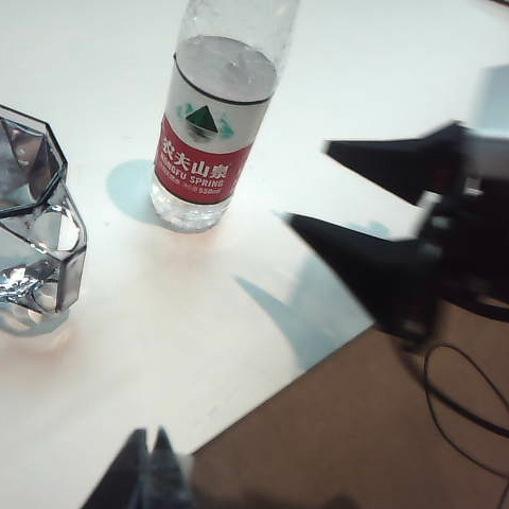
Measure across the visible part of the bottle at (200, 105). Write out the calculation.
Real span ≈ 5.7 cm
Endpoints: (168, 98), (259, 120)
Apparent span = √((259 - 168)² + (120 - 98)²) = 94 px
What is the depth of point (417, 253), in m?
0.27
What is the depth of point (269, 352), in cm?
33.1
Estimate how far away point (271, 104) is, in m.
0.49
